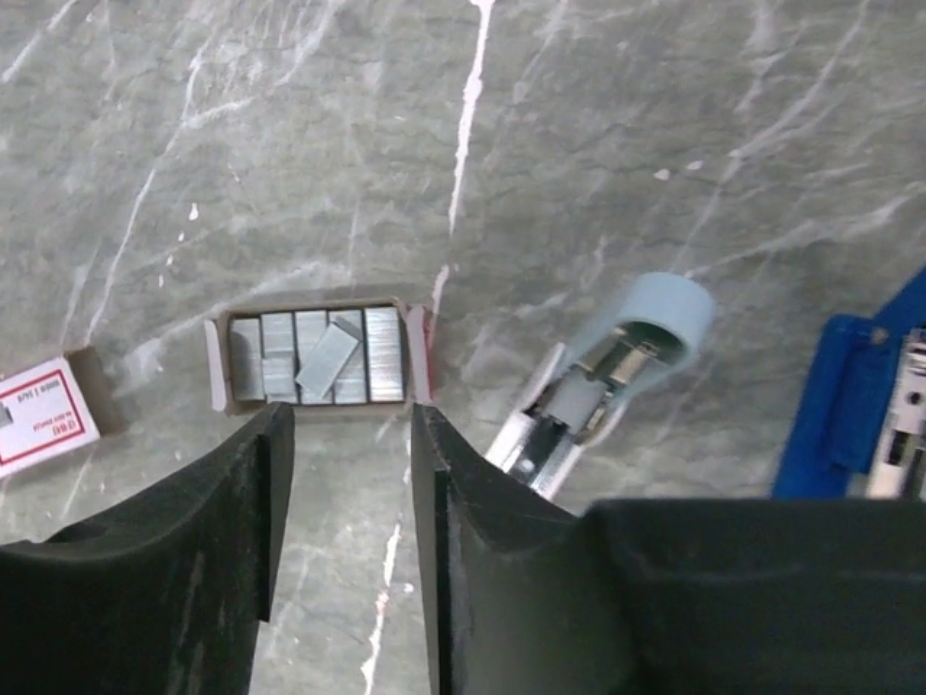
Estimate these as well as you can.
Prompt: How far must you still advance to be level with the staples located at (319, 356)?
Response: Approx. 6.4 centimeters

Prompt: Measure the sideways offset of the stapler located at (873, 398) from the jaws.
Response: Right by 15.5 centimeters

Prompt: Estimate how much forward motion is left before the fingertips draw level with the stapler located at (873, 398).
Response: Approx. 2.6 centimeters

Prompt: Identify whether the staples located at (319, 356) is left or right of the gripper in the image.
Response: Left

